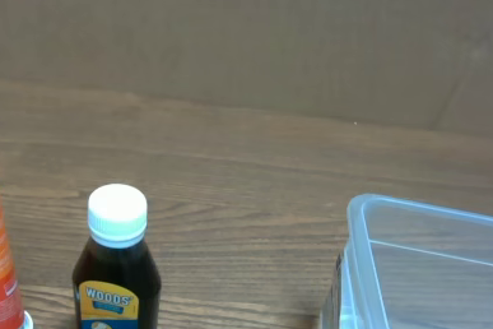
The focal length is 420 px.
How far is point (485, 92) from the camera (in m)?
0.57
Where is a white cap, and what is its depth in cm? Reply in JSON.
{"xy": [116, 199], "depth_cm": 20.8}
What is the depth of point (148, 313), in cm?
24.5
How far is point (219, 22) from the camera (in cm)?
52.1
